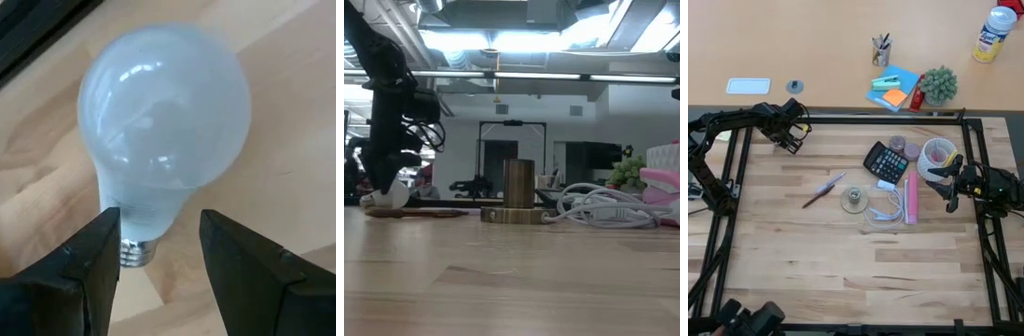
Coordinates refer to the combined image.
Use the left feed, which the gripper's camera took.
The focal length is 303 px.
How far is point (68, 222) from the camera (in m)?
0.152
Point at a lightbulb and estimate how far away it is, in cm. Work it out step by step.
Position in the image: (163, 122)
Endpoints: (92, 160), (249, 119)
Apparent span = sqrt((249 - 92)^2 + (160 - 119)^2) = 162 px
Real span ≈ 5.2 cm
Depth = focal length * real span / apparent span = 303 * 5.2 / 162 = 9.7 cm
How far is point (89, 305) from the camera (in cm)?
6.5
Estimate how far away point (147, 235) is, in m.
0.124
